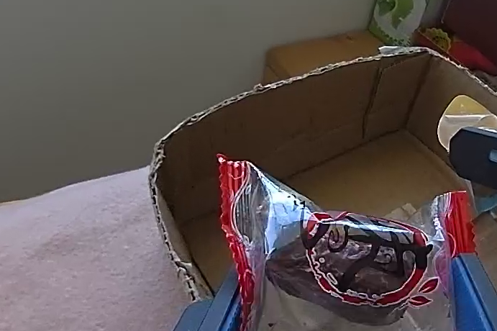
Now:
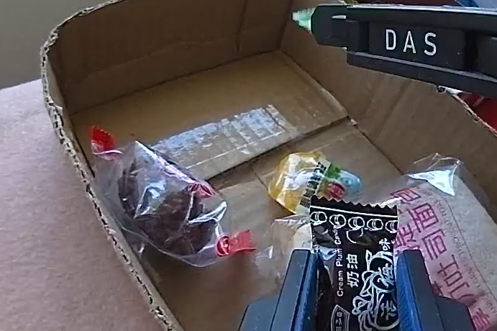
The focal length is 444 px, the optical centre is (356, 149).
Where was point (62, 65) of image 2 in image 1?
[170, 178]
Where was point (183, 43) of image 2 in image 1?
[306, 136]
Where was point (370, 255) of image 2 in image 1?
out of view
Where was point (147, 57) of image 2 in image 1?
[267, 155]
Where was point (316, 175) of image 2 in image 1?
hidden
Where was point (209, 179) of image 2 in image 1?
hidden
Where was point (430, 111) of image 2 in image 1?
out of view
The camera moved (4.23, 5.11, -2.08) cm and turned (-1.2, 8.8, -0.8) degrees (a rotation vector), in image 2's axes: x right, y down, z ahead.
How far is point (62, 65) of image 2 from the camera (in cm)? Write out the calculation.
In image 1: (170, 178)
Lens distortion: too large to triangulate
Depth ≈ 18.4 cm
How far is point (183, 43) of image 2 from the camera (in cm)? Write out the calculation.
In image 1: (306, 136)
Lens distortion: too large to triangulate
Depth ≈ 24.5 cm
